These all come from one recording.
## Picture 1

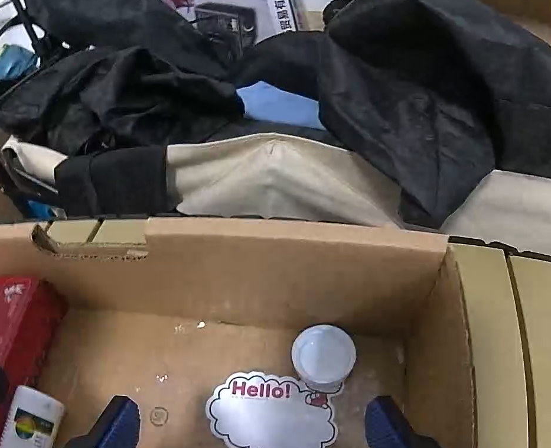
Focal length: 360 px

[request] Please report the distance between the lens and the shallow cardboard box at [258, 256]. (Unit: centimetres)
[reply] 14.1 cm
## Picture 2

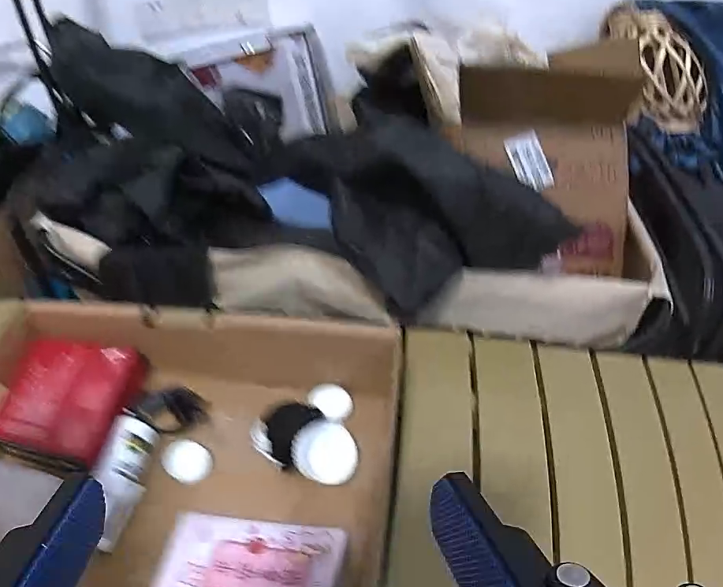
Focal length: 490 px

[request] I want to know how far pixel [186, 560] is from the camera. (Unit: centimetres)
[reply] 24.4 cm
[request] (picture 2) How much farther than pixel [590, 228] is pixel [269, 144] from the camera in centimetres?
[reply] 26.3 cm
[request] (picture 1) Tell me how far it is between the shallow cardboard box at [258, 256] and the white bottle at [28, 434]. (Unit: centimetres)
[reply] 13.7 cm
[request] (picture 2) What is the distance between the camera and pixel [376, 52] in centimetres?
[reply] 62.1 cm
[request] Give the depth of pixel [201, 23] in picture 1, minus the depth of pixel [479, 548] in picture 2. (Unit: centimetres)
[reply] 47.2 cm
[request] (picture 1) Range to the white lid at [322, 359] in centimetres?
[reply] 15.5 cm
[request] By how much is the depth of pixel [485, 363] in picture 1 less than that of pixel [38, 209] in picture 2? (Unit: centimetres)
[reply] 36.6 cm
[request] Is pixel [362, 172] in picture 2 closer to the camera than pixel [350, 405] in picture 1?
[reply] nope
